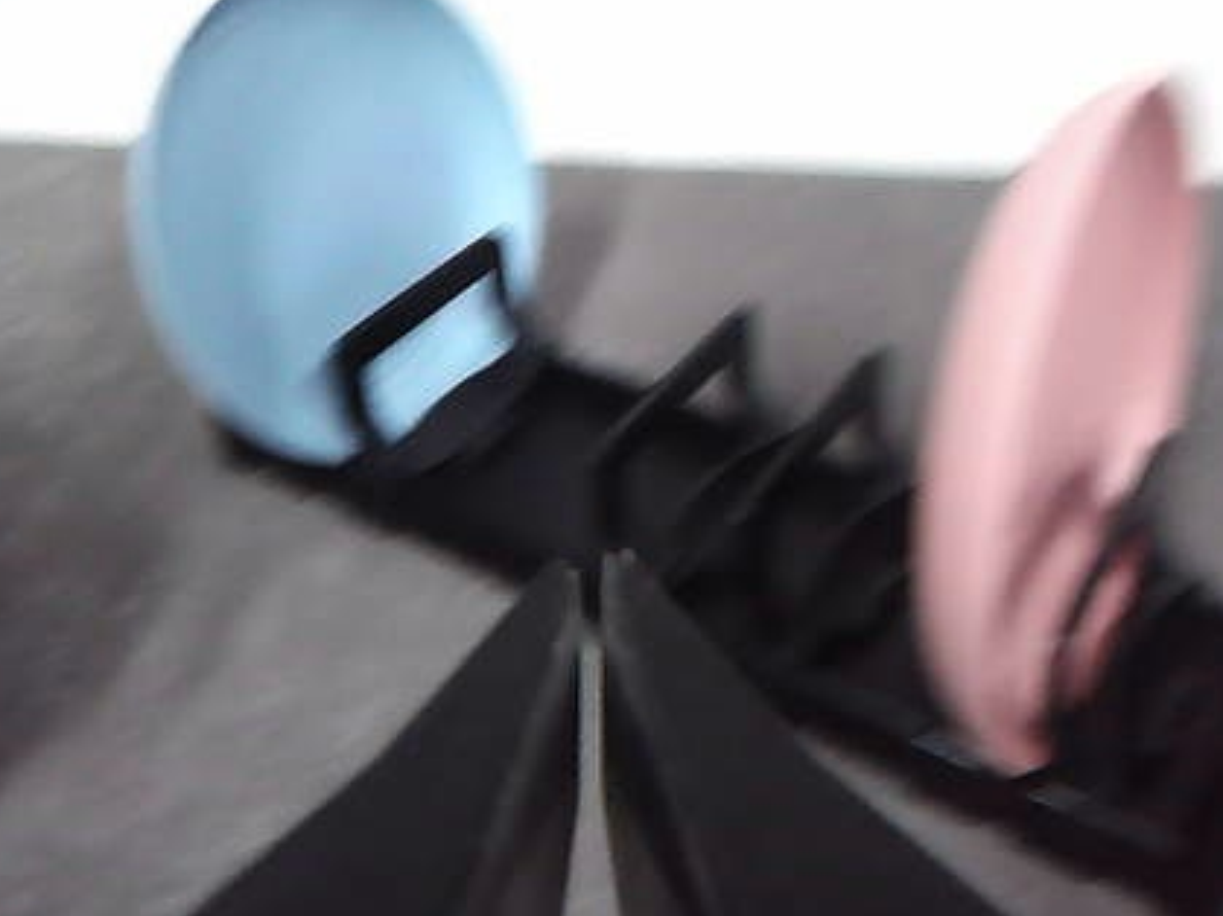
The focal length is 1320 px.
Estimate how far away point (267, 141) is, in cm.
51.6
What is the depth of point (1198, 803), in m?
0.388
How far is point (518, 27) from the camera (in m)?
0.753
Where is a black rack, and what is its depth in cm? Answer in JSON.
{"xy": [544, 459], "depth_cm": 54.3}
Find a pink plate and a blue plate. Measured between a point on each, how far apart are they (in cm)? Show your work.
Pink plate: at (1096, 278), depth ≈ 42.9 cm
Blue plate: at (331, 144), depth ≈ 54.2 cm
Gap in the image plane ≈ 27.5 cm
Depth gap = 54.2 - 42.9 = 11.3 cm
Total distance = √(gap in the image plane² + depth gap²) = √(27.5² + 11.3²) = 29.7 cm
